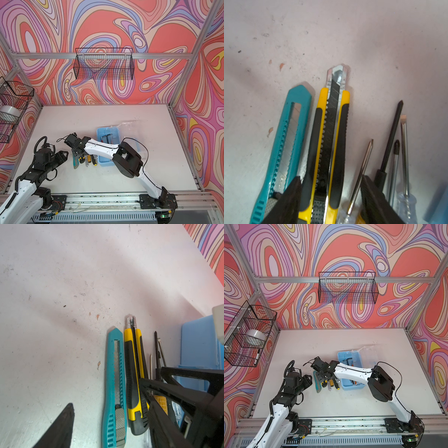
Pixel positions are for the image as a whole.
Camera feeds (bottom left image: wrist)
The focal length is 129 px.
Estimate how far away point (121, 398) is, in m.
0.178
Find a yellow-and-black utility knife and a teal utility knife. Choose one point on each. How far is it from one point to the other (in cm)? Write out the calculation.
Yellow-and-black utility knife: pixel (132, 374), depth ≈ 18.7 cm
Teal utility knife: pixel (114, 384), depth ≈ 17.9 cm
Difference in the image plane ≈ 2.8 cm
Depth difference = 18.7 − 17.9 = 0.8 cm
Distance = √(difference in the image plane² + depth difference²) = √(2.8² + 0.8²) = 2.9 cm
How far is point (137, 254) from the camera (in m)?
0.260
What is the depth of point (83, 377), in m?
0.164
